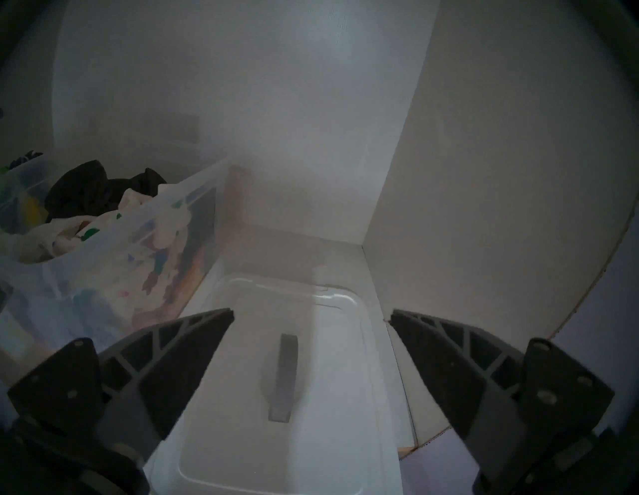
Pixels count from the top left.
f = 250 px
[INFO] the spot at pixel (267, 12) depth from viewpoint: 42.0 centimetres
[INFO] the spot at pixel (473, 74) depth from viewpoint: 30.1 centimetres
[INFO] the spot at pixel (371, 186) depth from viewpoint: 62.6 centimetres
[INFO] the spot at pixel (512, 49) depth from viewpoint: 21.8 centimetres
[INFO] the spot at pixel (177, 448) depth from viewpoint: 22.2 centimetres
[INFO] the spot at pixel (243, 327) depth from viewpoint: 39.0 centimetres
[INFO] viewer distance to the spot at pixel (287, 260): 57.9 centimetres
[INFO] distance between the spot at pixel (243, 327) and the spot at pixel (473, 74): 52.8 centimetres
